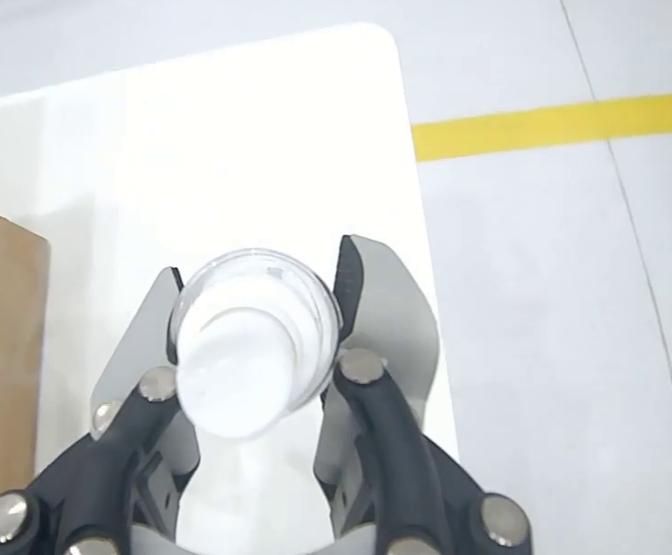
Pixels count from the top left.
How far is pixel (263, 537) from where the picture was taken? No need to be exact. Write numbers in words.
Twenty-nine centimetres.
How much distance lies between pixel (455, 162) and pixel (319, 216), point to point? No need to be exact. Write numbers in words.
Seventy-three centimetres.
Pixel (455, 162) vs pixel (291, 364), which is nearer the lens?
Pixel (291, 364).
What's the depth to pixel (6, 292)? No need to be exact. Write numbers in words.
Twenty-eight centimetres.
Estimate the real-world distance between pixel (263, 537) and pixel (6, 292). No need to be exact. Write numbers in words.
Twenty-four centimetres.
